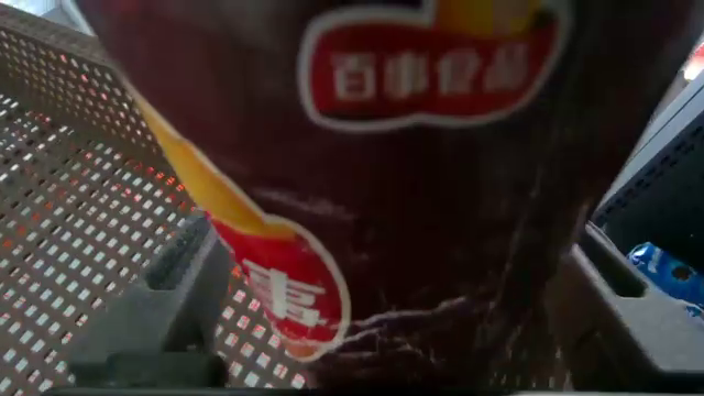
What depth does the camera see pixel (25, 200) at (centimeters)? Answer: About 26.1 centimeters.
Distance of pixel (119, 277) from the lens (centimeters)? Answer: It's roughly 23.3 centimeters from the lens.
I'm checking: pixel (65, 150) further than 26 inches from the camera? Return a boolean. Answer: False
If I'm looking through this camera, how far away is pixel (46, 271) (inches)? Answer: It's 9.2 inches away.
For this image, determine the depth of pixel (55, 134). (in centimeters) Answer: It's about 28.8 centimeters away.
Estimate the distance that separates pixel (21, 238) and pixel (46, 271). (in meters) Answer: Approximately 0.036 meters.
